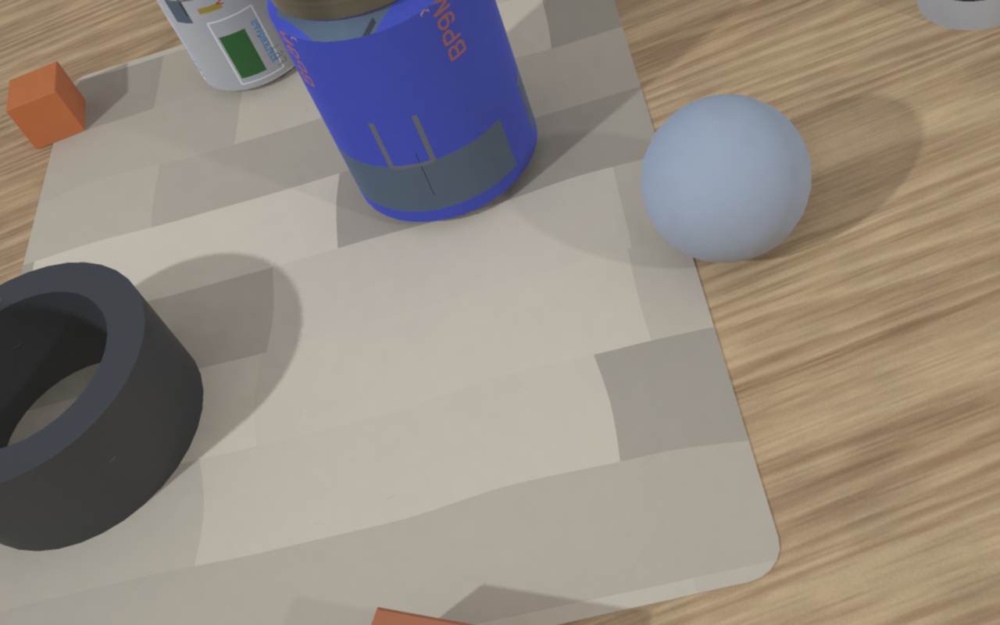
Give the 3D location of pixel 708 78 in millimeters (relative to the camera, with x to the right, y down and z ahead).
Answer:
(94, -105, 496)

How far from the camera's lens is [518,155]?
474 millimetres

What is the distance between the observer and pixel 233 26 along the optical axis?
553 mm

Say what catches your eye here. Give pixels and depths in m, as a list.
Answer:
- ball (726, 178): 0.380 m
- cube (46, 105): 0.591 m

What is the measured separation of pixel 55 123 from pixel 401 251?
0.245 metres

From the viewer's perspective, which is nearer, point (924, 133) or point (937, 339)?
point (937, 339)

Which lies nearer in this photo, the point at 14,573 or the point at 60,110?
the point at 14,573

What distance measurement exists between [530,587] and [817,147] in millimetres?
217

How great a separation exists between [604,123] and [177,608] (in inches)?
10.60

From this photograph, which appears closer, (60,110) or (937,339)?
(937,339)

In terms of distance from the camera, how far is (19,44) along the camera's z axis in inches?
27.20

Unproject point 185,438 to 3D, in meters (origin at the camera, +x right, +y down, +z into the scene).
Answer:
(-0.125, 0.050, 0.440)

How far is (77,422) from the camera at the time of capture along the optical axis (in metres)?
0.400

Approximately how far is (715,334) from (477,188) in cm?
12.3

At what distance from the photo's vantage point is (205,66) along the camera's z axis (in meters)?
0.577

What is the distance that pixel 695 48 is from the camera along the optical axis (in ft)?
1.677

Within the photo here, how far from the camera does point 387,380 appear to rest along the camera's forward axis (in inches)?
17.17

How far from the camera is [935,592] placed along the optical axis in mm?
327
